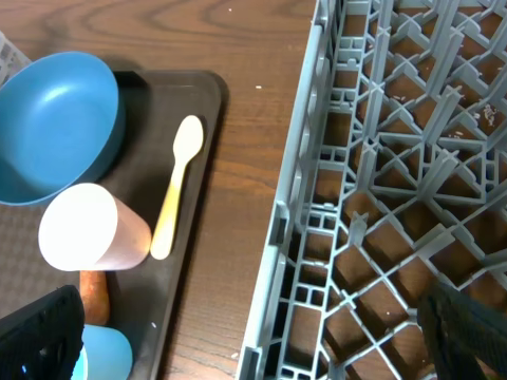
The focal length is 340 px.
If I poke the tray at [7, 278] on its right side, will it slide toward the centre of the photo? Answer: No
Does moving the tray at [7, 278] to the image centre require decreasing its x-coordinate? Answer: No
